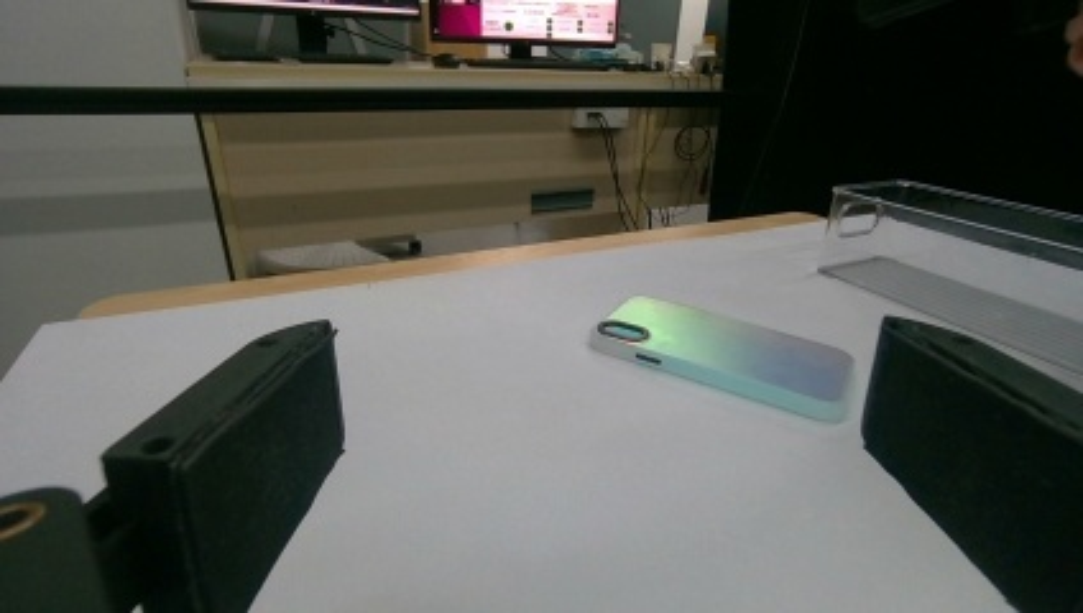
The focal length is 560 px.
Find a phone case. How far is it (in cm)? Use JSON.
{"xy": [780, 369], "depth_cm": 30.6}
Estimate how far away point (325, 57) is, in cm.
141.3
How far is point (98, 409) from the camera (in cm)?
26.6
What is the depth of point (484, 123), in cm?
145.6
